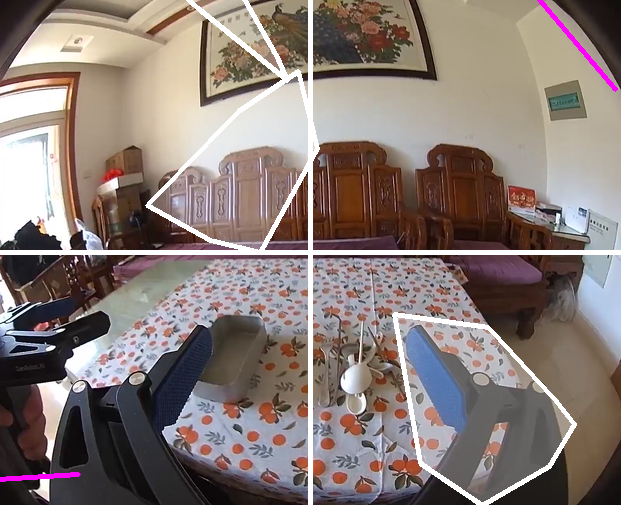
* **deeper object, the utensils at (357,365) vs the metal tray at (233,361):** The metal tray.
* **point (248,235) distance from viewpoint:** 170cm.
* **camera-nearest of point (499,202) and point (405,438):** Point (405,438).
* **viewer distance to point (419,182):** 139cm.
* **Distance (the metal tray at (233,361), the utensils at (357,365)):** 26cm.
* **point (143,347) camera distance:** 49cm.
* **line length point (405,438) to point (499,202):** 169cm.
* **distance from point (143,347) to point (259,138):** 157cm.
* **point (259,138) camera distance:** 157cm.
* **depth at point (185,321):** 60cm.
